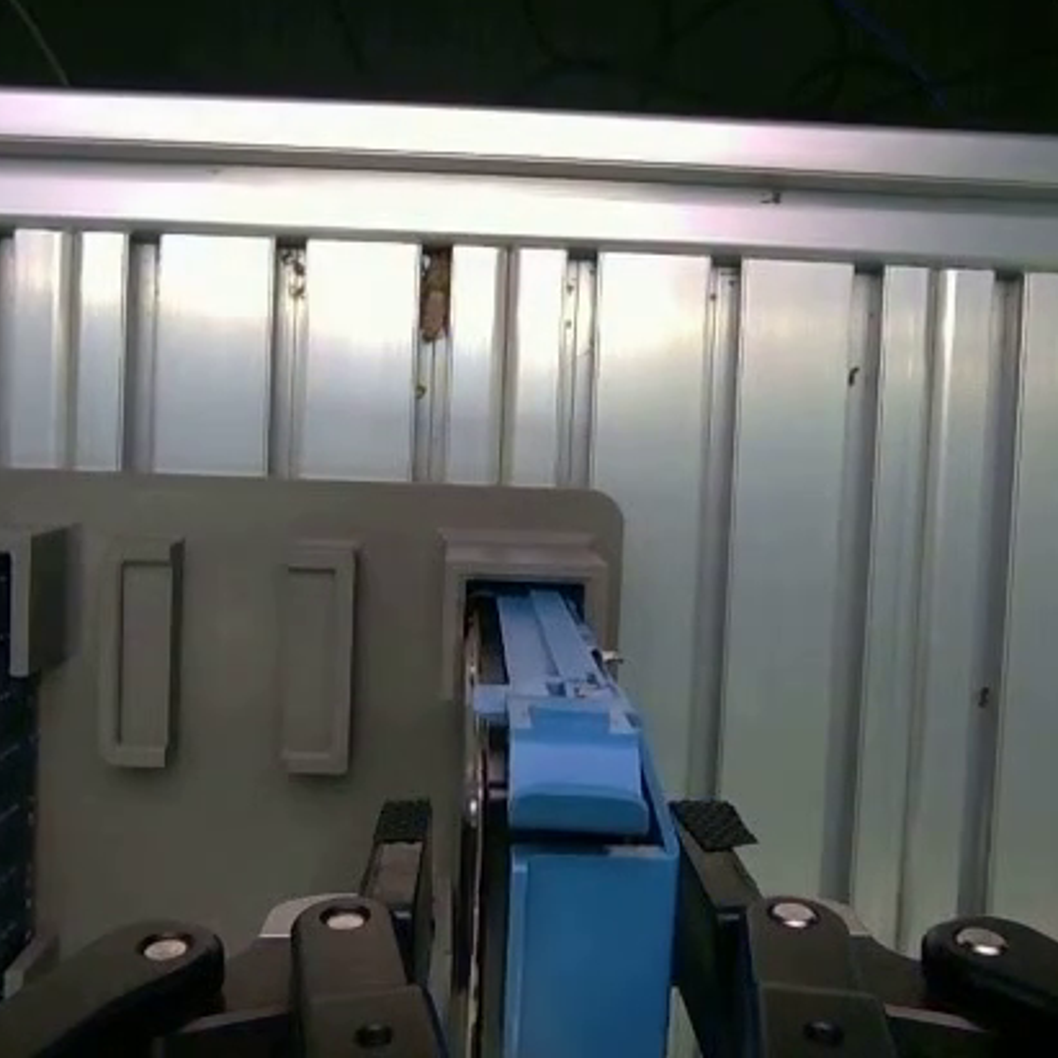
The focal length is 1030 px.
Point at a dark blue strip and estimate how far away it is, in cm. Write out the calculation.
Pixel: (9, 773)
Endpoints: (5, 977), (12, 573)
Apparent size = sqrt((12 - 5)^2 + (977 - 573)^2) = 404 px
Real size: about 10.4 cm
Depth = focal length * real size / apparent size = 1030 * 10.4 / 404 = 26.5 cm
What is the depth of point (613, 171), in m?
0.280
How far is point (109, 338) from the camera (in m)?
0.279
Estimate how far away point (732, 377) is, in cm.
28.5
